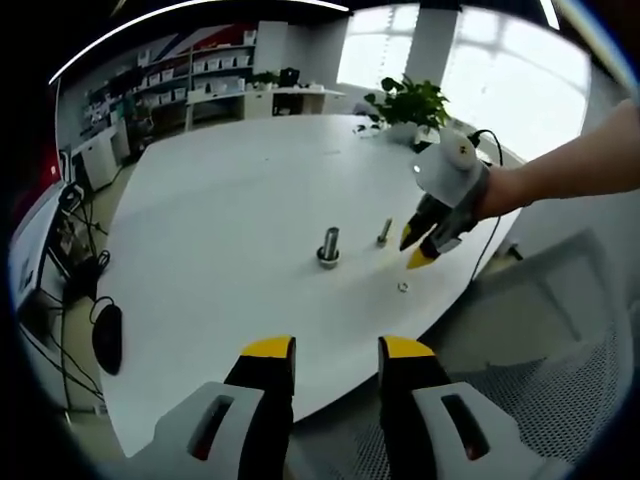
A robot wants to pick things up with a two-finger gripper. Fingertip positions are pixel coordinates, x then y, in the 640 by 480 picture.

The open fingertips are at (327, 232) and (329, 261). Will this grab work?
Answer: Yes

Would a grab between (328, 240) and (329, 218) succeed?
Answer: No

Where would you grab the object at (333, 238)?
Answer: [[317, 243], [342, 247]]

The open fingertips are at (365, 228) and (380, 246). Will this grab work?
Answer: No

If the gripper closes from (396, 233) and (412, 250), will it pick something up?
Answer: No

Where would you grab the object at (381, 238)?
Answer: [[376, 224], [392, 241]]

